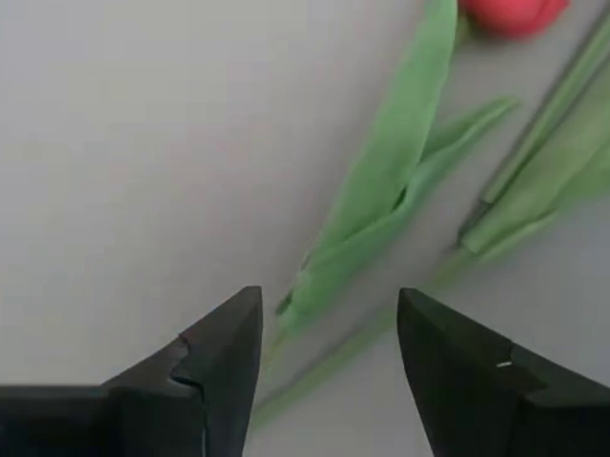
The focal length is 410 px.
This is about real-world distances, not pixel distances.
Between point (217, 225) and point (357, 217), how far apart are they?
0.167 feet

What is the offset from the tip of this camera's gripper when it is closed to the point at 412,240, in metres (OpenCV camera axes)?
(0.029, -0.015, 0.031)

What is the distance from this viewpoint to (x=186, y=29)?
0.437 ft

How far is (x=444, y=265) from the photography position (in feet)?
0.461

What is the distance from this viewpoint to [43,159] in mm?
148

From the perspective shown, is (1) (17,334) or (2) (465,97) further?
(1) (17,334)

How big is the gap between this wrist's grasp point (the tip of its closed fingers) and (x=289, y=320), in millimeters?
44

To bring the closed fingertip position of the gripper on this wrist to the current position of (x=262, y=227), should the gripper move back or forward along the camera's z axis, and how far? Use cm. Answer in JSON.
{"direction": "forward", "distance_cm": 3.5}

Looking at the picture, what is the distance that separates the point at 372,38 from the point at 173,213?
0.089 m

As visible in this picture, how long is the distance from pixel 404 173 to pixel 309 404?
3.75 inches

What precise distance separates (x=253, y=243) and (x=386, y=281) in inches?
1.92

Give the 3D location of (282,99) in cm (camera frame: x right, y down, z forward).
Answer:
(-0.7, -4.2, 13.5)

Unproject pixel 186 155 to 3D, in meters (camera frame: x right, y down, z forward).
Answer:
(-0.041, -0.025, 0.142)

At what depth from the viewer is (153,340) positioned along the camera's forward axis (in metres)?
0.159

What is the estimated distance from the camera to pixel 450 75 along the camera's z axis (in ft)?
0.420

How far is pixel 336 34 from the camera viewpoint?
129mm

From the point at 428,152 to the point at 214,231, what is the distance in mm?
77

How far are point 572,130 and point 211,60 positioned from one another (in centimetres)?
11.4

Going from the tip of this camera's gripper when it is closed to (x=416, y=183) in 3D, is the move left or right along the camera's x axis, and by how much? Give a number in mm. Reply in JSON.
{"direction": "right", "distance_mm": 27}

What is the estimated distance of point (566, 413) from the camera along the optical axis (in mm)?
51

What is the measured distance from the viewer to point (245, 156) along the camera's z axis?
140mm

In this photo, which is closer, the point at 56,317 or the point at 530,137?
the point at 530,137

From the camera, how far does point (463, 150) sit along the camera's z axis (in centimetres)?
13.0

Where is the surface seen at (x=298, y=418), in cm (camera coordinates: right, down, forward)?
(-0.3, 7.4, 15.9)
